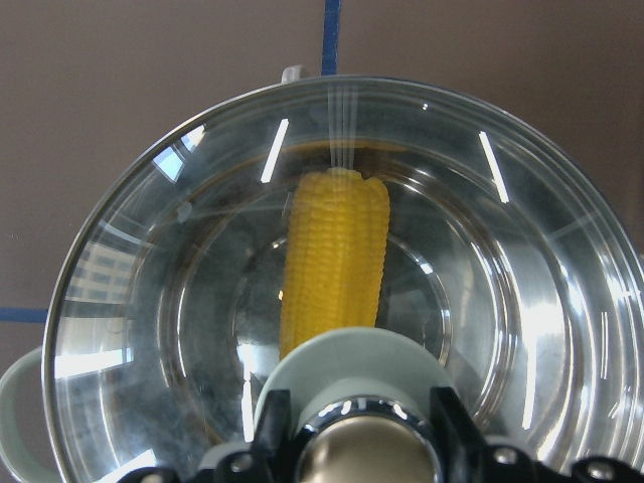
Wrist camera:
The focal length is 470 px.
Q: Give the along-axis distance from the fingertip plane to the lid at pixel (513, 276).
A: 8.7 centimetres
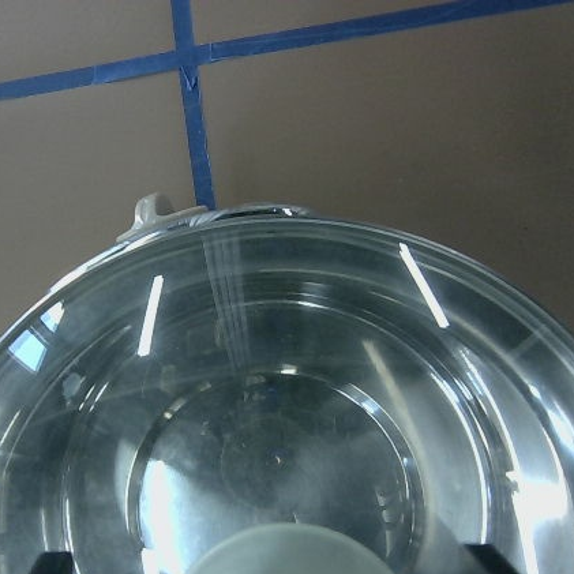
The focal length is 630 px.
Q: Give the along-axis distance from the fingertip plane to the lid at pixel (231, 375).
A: 12.7 centimetres
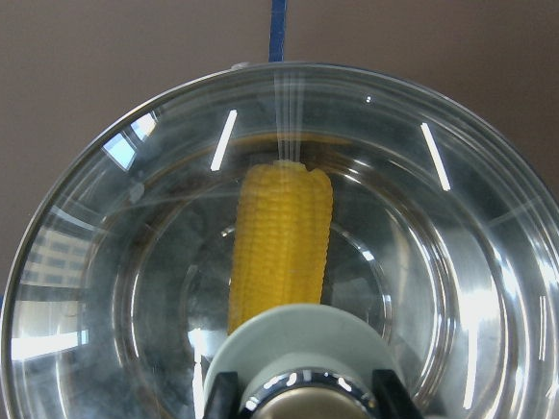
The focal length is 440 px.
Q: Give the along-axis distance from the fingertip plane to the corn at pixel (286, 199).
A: 6.8 centimetres
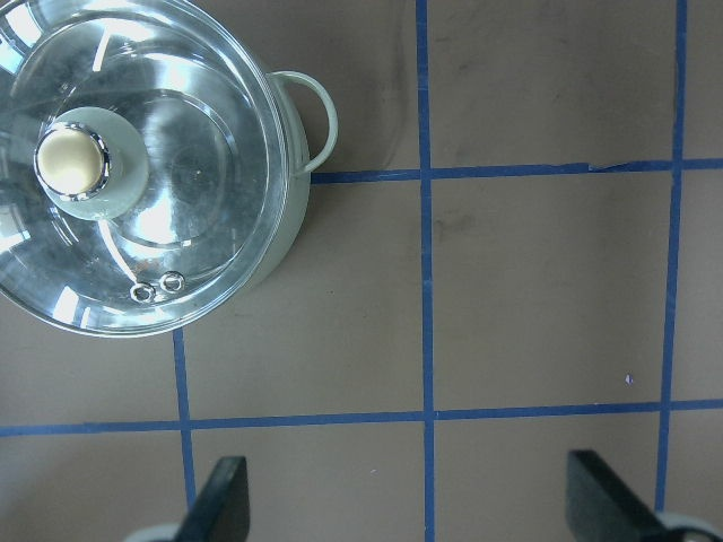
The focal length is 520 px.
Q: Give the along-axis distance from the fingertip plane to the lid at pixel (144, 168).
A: 18.0 centimetres
